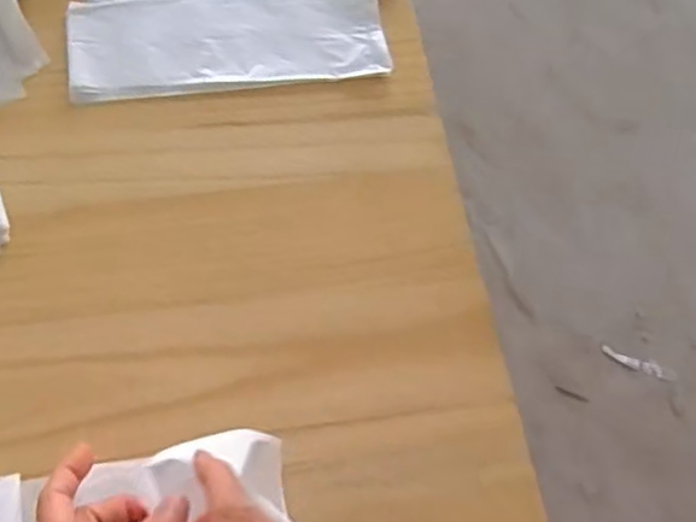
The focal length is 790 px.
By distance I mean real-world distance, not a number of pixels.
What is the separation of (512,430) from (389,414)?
76mm

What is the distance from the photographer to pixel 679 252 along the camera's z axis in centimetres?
111.0

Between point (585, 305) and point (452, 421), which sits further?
point (585, 305)

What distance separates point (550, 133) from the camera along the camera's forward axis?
3.856ft

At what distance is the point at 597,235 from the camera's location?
114.5 cm

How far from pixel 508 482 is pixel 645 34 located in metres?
0.935

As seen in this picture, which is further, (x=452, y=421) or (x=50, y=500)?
(x=452, y=421)

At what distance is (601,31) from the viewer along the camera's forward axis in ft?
4.090

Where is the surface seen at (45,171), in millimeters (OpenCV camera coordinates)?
(-216, -62, 533)

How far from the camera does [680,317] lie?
1093 mm

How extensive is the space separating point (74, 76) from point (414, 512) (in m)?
0.374

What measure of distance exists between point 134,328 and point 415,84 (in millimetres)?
278

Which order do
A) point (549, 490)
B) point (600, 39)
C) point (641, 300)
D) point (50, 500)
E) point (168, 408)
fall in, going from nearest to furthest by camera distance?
point (50, 500), point (168, 408), point (549, 490), point (641, 300), point (600, 39)

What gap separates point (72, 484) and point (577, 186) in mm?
902

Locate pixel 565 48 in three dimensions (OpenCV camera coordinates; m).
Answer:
(0.316, -0.318, 1.214)

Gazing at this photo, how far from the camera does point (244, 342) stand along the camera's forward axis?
1.755 feet

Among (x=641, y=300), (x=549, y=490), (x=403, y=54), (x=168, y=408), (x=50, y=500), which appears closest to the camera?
(x=50, y=500)

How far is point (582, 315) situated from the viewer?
113.1 cm

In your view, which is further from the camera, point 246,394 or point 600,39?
point 600,39

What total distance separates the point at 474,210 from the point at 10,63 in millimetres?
698

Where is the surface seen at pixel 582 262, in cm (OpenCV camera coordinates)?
(30.6, -0.4, 114.6)

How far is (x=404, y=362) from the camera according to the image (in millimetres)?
531

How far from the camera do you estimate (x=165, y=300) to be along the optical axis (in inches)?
21.17
